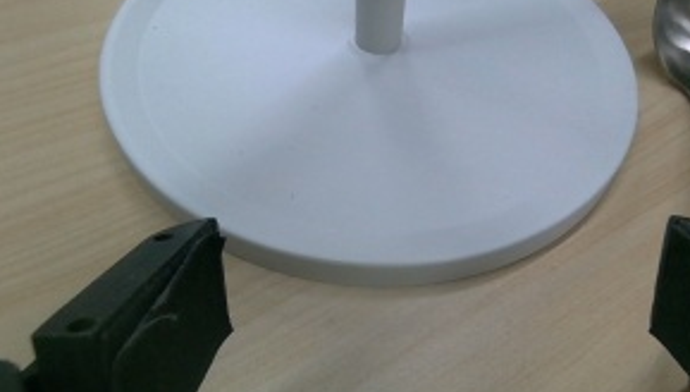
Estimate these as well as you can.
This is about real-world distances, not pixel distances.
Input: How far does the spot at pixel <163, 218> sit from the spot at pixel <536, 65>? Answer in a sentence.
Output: The Euclidean distance from the spot at pixel <536, 65> to the spot at pixel <163, 218> measures 149 millimeters.
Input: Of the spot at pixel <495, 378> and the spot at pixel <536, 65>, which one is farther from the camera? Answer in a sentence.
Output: Comparing the spot at pixel <495, 378> and the spot at pixel <536, 65>, the more distant object is the spot at pixel <536, 65>.
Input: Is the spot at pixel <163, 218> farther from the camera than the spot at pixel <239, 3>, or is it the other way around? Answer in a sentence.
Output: Between the spot at pixel <163, 218> and the spot at pixel <239, 3>, the object deeper in the scene is the spot at pixel <239, 3>.
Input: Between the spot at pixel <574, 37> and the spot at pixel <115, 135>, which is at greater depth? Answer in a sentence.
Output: For the spot at pixel <574, 37> versus the spot at pixel <115, 135>, the deeper object is the spot at pixel <574, 37>.
